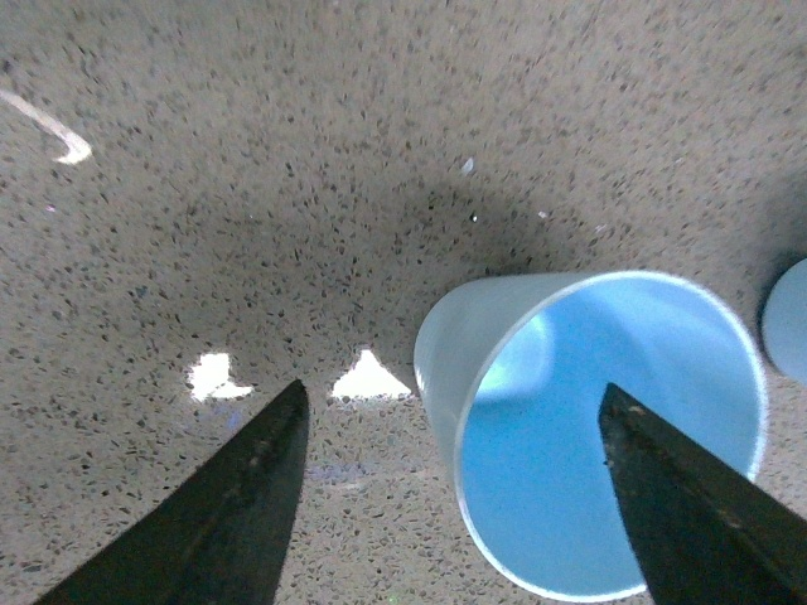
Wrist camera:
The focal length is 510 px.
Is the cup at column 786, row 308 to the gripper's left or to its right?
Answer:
Right.
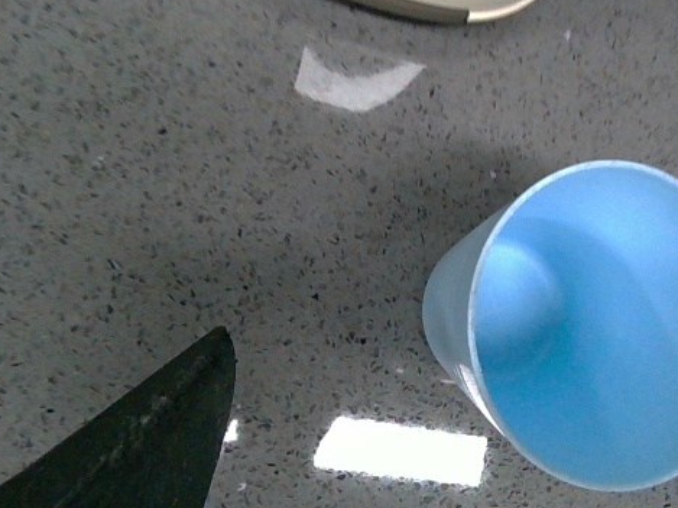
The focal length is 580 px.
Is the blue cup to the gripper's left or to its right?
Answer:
Right.
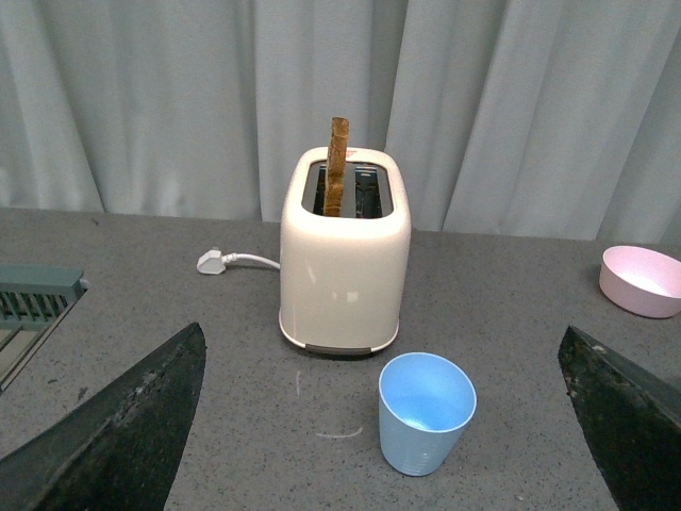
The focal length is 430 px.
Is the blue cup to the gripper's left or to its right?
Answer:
Right.
